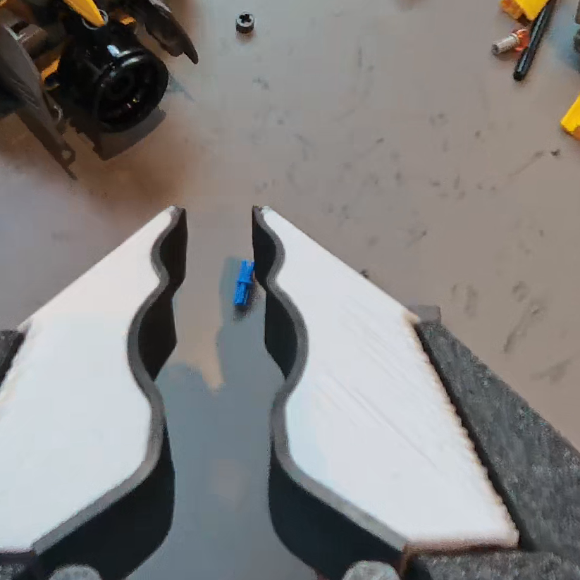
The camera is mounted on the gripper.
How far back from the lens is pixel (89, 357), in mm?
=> 86 millimetres
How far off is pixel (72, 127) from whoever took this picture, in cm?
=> 20.4 centimetres
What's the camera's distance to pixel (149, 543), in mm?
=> 73 millimetres
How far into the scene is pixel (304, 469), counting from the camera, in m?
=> 0.073 metres
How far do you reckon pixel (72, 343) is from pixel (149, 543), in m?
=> 0.033 metres
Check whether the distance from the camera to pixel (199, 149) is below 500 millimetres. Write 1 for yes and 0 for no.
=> 1
